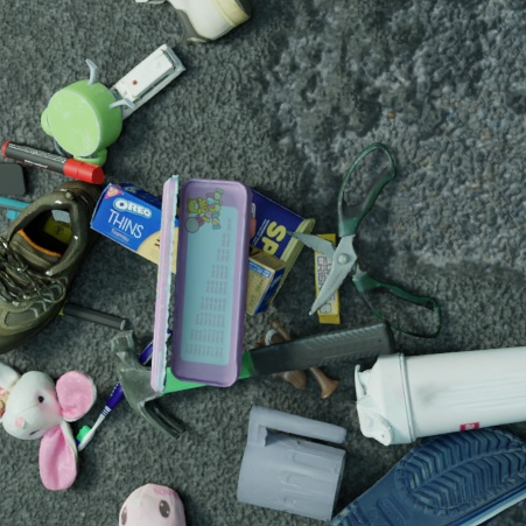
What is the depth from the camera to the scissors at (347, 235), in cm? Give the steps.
Edges: (372, 143), (430, 337)
Real span across the view ≈ 21.7 cm
Span in pixels = sqrt((430 - 372)^2 + (337 - 143)^2) = 202 px
Focal length ≈ 1070 px
Depth = focal length * real span / span in pixels = 1070 * 21.7 / 202 = 114.9 cm
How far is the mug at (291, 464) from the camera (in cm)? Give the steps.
Edges: (243, 452), (342, 475)
Real span across the view ≈ 10.9 cm
Span in pixels = sqrt((342 - 243)^2 + (475 - 452)^2) = 102 px
Depth = focal length * real span / span in pixels = 1070 * 10.9 / 102 = 114.3 cm
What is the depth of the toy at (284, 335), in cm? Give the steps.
Edges: (265, 330), (329, 397)
Real span across the view ≈ 10.2 cm
Span in pixels = sqrt((329 - 265)^2 + (397 - 330)^2) = 93 px
Depth = focal length * real span / span in pixels = 1070 * 10.2 / 93 = 117.4 cm
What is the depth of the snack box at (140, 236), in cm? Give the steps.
Edges: (106, 185), (284, 279)
Real span across the view ≈ 21.4 cm
Span in pixels = sqrt((284 - 106)^2 + (279 - 185)^2) = 201 px
Depth = focal length * real span / span in pixels = 1070 * 21.4 / 201 = 113.9 cm
